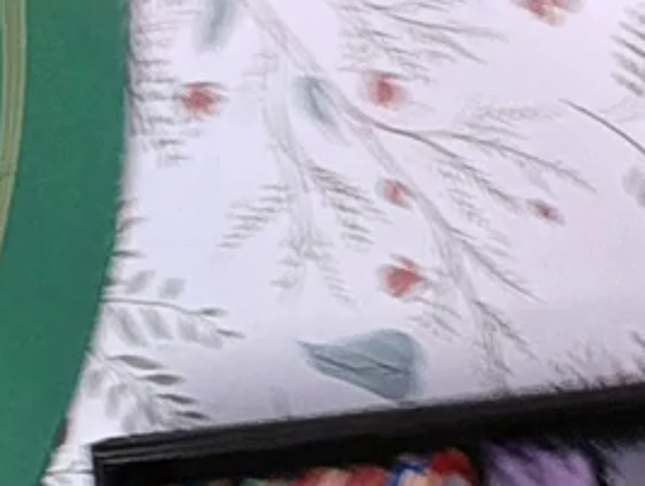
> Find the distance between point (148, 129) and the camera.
9.2 in.
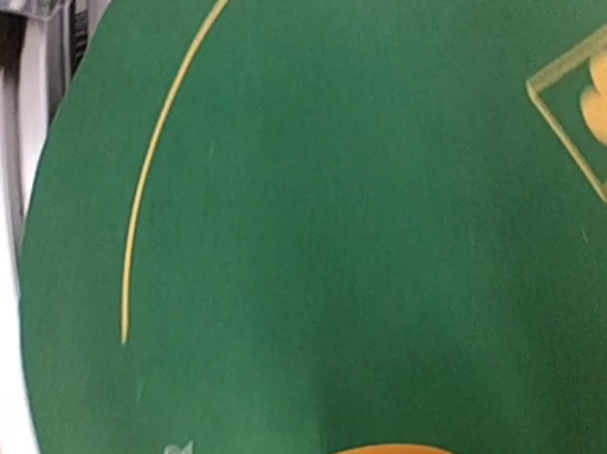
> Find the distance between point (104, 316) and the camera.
6.2 in.
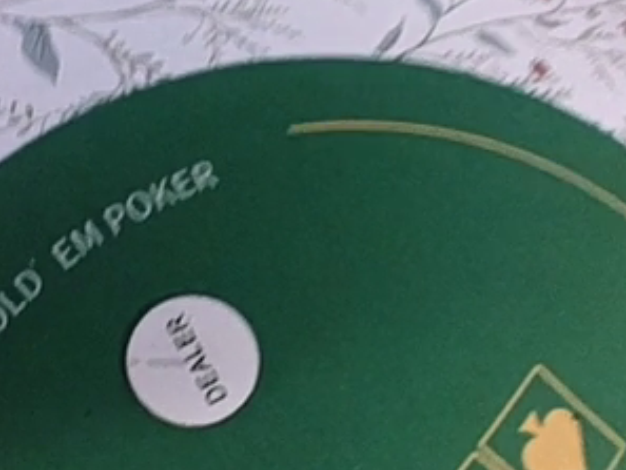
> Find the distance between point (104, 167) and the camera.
10.8 in.
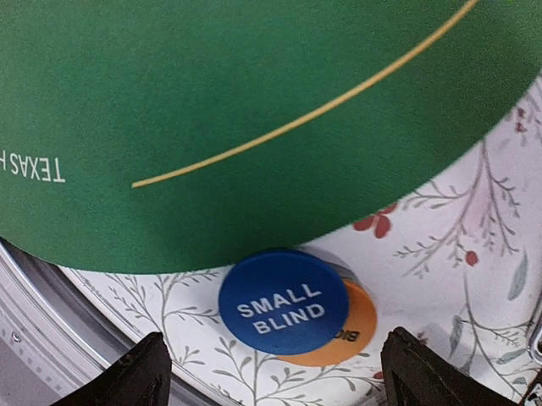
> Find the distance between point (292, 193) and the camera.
3.5 in.
